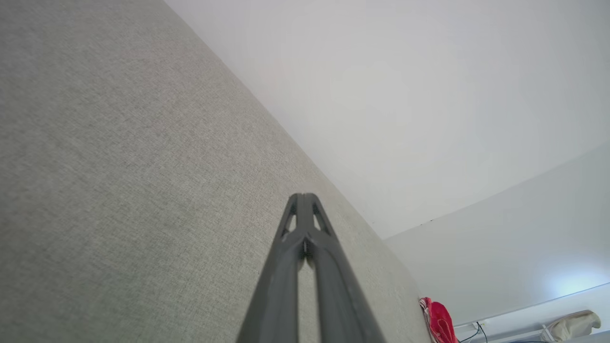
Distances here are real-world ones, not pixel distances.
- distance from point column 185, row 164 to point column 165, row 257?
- A straight line from point column 185, row 164 to point column 165, row 257 would be 7.6 centimeters long.
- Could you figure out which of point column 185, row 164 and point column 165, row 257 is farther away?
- Comparing point column 185, row 164 with point column 165, row 257, the object at greater depth is point column 185, row 164.
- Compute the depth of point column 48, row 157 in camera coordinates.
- Point column 48, row 157 lies at roughly 12.5 centimeters from the camera.
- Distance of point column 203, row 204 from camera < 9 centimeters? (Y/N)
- N
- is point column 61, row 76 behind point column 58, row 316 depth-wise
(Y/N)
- Y
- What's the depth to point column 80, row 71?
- The picture puts point column 80, row 71 at a depth of 16.4 centimeters.
